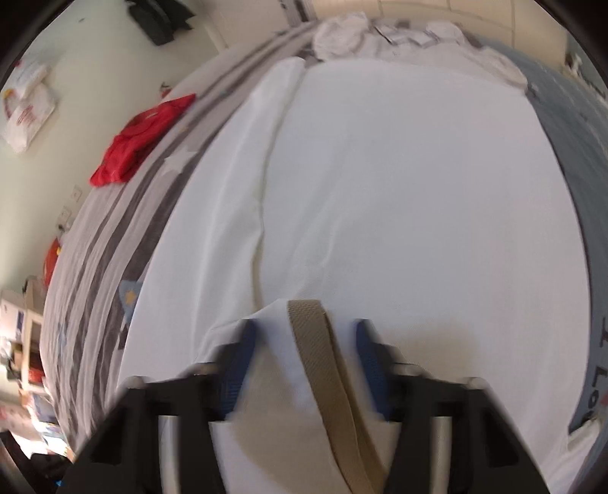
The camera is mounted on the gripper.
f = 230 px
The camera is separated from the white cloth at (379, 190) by 0.163 meters.
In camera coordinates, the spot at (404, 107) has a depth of 0.193 meters.
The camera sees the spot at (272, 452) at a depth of 0.101 meters.
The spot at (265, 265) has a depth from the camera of 0.166 meters.
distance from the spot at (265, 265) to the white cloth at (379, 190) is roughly 0.102 meters
